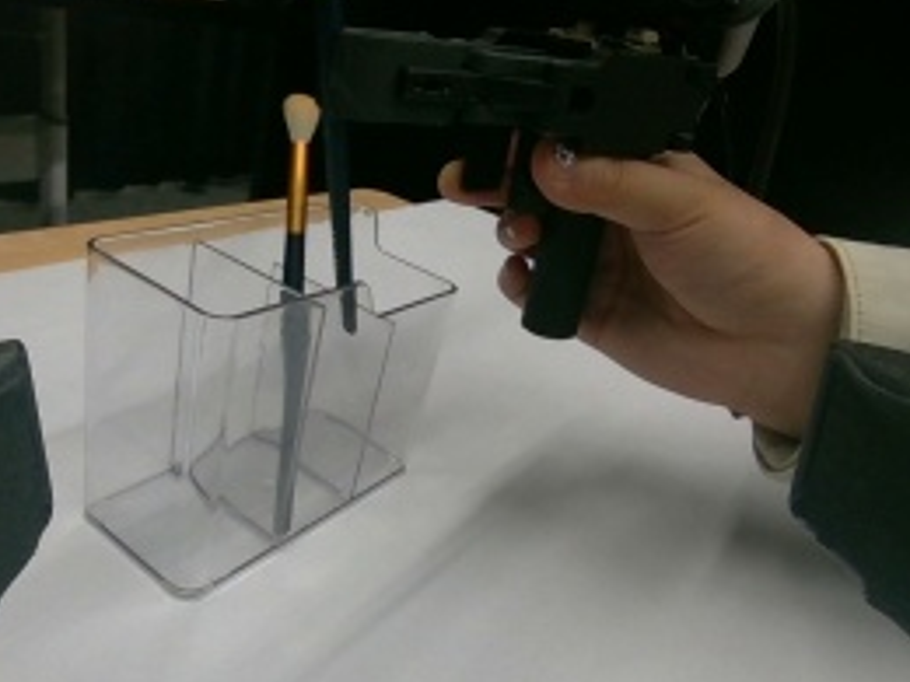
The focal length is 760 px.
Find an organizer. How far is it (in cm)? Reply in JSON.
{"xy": [257, 382], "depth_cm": 22.0}
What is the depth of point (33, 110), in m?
1.997
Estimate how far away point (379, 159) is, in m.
1.407
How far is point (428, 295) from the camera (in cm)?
30.0
